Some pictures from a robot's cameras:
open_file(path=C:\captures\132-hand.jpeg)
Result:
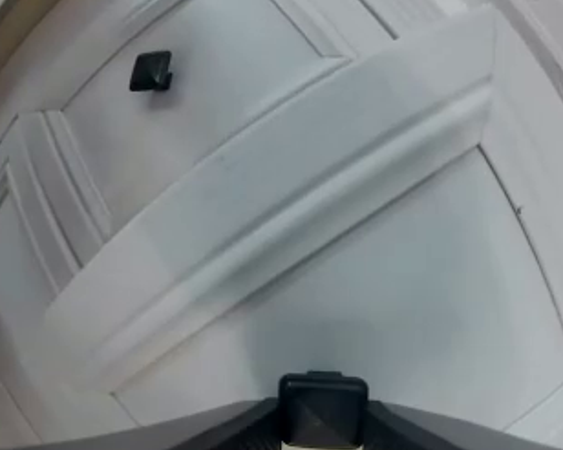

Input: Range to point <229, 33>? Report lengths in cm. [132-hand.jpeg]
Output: approximately 20 cm
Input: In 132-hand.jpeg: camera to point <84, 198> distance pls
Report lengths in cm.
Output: approximately 21 cm
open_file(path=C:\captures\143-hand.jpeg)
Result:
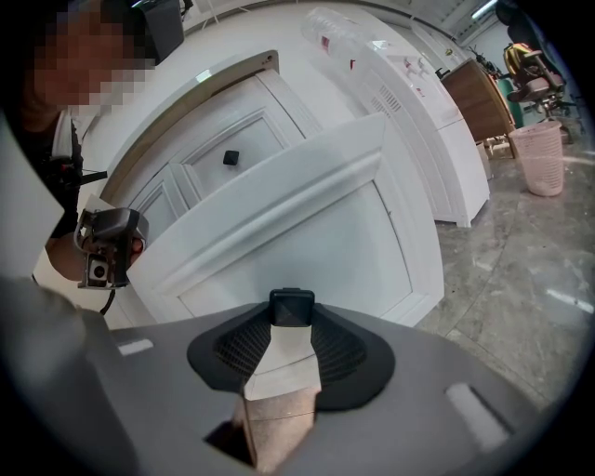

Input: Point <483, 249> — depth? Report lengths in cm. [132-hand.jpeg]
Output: approximately 13 cm
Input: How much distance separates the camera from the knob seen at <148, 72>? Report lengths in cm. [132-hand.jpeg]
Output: approximately 18 cm
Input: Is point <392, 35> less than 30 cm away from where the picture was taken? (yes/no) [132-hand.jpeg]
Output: yes
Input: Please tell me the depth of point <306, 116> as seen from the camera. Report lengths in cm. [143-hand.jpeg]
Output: approximately 26 cm
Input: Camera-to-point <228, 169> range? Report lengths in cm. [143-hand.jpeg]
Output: approximately 26 cm
